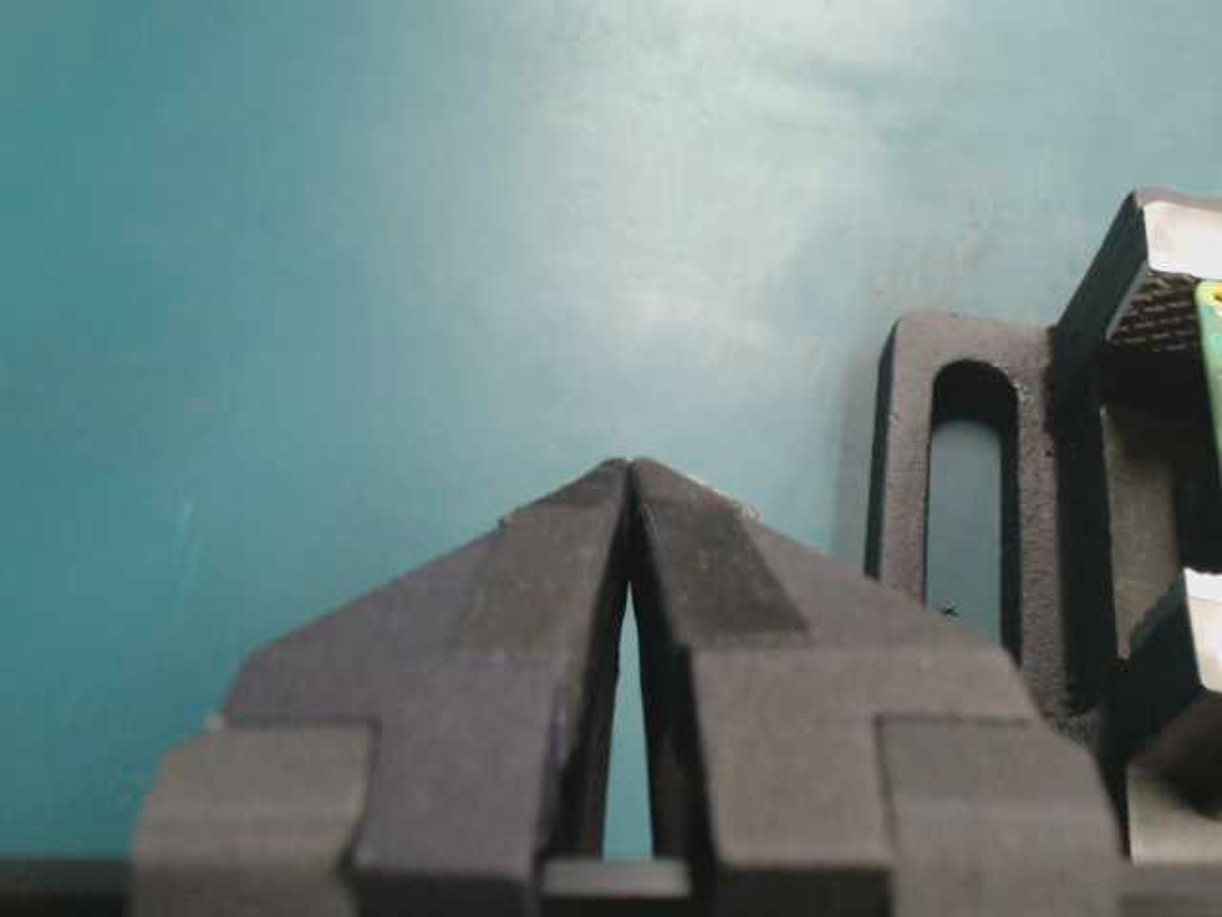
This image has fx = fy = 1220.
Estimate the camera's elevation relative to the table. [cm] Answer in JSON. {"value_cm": 19.4}
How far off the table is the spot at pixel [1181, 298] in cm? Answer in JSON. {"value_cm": 5.1}
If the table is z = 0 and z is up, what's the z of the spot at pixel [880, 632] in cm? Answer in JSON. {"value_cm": 13.1}
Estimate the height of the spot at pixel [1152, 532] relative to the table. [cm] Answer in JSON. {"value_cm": 3.2}
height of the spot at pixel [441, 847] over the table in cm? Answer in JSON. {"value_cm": 13.8}
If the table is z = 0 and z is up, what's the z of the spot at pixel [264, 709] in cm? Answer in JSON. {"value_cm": 13.2}
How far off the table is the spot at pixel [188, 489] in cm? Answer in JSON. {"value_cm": 0.0}
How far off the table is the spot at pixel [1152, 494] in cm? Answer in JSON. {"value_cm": 3.2}
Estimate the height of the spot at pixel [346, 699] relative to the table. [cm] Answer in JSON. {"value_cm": 13.2}
